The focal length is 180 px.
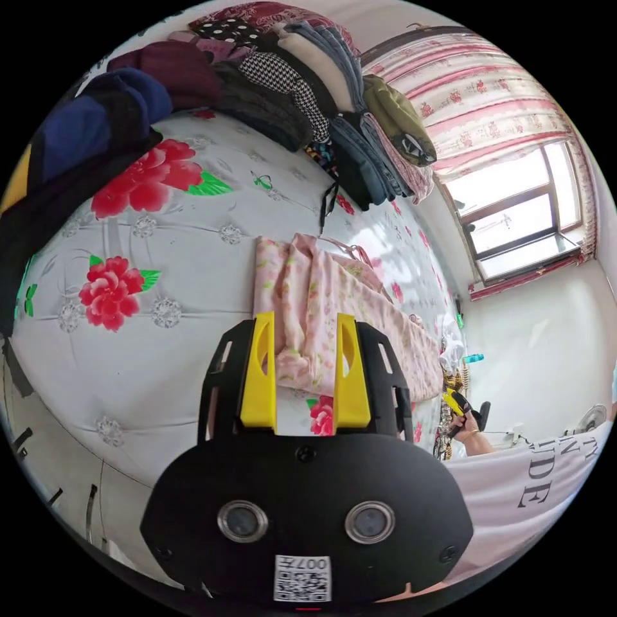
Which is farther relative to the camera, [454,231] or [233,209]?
[454,231]

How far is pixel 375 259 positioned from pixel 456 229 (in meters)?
1.657

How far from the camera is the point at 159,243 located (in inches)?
6.09

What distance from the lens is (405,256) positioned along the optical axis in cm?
71.3

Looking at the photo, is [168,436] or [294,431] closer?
[168,436]

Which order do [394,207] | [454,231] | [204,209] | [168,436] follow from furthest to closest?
1. [454,231]
2. [394,207]
3. [204,209]
4. [168,436]

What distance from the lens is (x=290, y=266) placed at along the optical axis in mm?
245

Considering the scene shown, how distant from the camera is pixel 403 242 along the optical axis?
0.772 meters

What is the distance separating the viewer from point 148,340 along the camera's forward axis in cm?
13.2

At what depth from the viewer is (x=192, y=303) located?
0.562 feet

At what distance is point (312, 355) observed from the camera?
219mm

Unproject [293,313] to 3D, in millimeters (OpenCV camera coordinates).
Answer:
(-21, 0, 228)

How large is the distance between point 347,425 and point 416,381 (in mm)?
500

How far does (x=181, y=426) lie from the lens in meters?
0.128

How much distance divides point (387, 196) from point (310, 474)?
649 mm

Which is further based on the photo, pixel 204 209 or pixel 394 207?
pixel 394 207

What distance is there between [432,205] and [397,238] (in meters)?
1.098

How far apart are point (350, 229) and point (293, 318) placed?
13.29 inches

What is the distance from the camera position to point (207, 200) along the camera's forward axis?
7.97 inches

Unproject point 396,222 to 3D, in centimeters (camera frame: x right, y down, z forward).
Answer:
(45.1, -46.7, 80.4)

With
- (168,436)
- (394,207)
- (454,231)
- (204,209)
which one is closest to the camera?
(168,436)

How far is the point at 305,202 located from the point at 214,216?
0.210m

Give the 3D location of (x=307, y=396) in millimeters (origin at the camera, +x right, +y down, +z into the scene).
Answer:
(-3, 116, 237)
